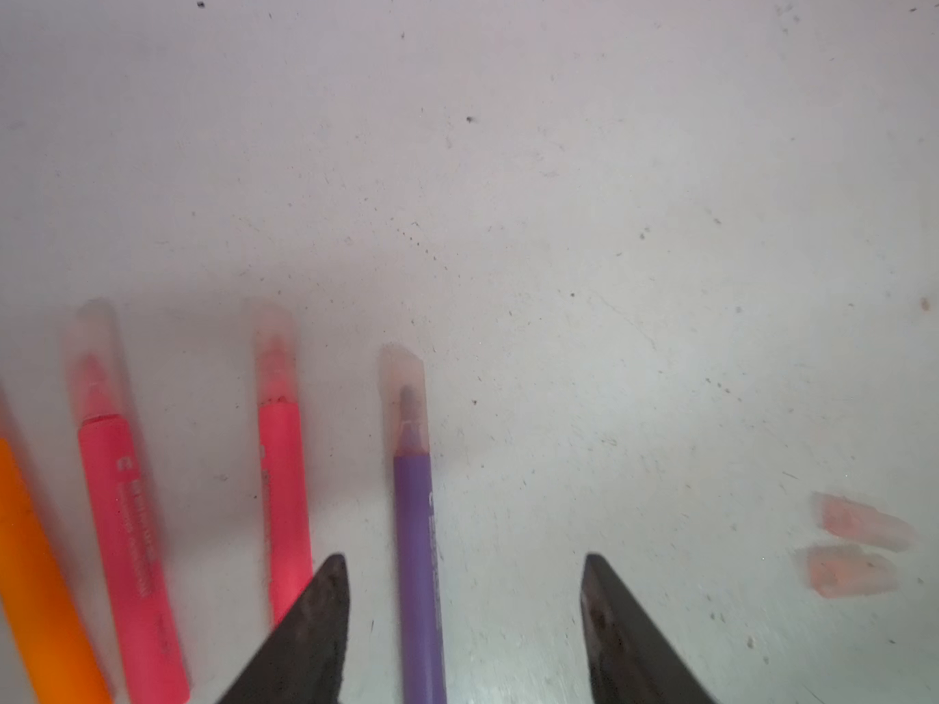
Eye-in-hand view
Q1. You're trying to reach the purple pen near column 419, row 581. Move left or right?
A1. In the photo, the purple pen near column 419, row 581 is found to the left of the gripper.

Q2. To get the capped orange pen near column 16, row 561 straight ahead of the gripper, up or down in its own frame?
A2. In the gripper frame, pointing straight at the capped orange pen near column 16, row 561 requires the gripper to move down.

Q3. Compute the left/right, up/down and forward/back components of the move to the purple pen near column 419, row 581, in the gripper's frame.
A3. Using the gripper's own axes, the move from the fingertips to the purple pen near column 419, row 581 is 16 mm left, 71 mm down and 51 mm forward.

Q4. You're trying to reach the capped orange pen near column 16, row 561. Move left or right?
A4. In the photo, the capped orange pen near column 16, row 561 is found to the left of the gripper.

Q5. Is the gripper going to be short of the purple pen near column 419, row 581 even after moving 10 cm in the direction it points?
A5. No.

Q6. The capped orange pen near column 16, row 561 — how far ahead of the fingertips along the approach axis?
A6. Only counting the approach direction, the capped orange pen near column 16, row 561 is forward of the fingertip plane by 36 mm.

